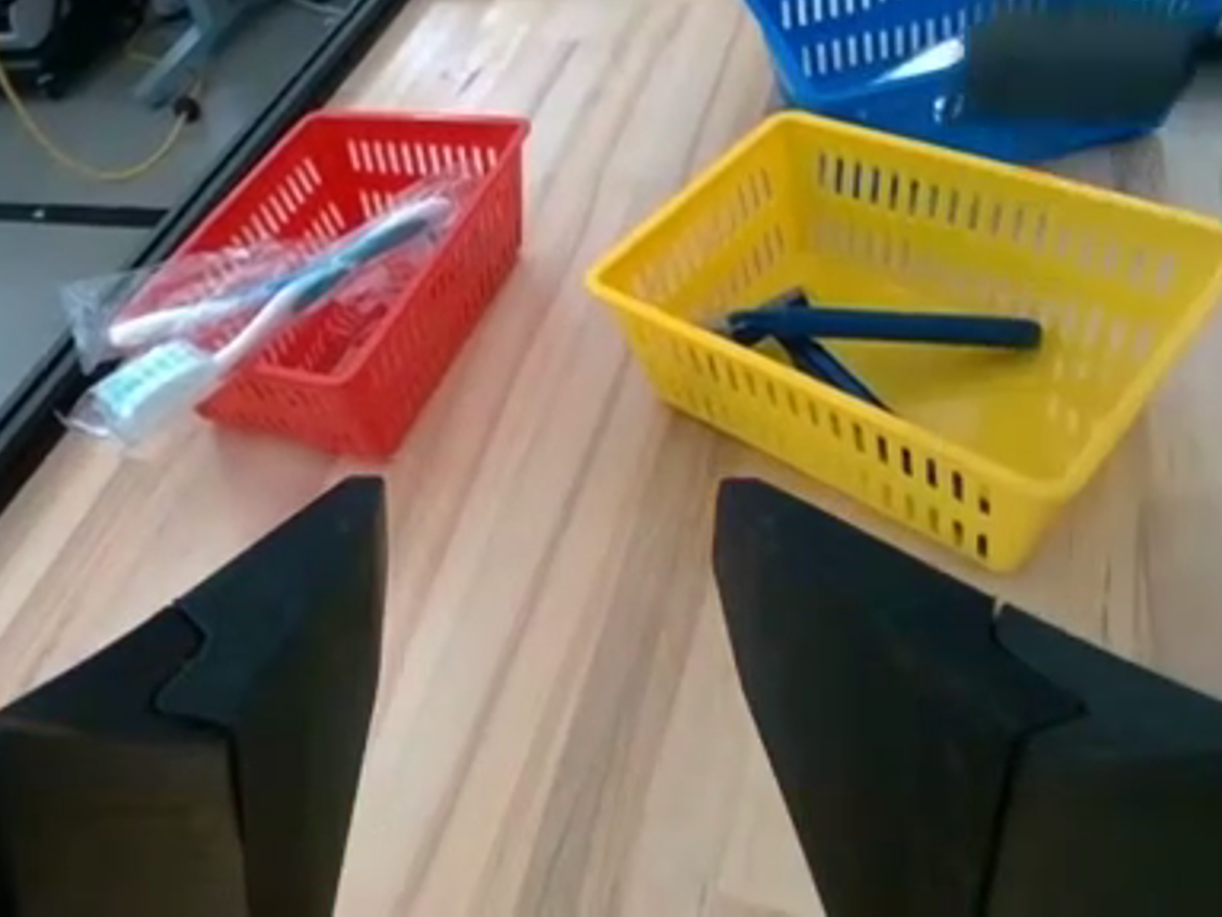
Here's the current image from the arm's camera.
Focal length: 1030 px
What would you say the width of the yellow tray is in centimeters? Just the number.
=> 15.2
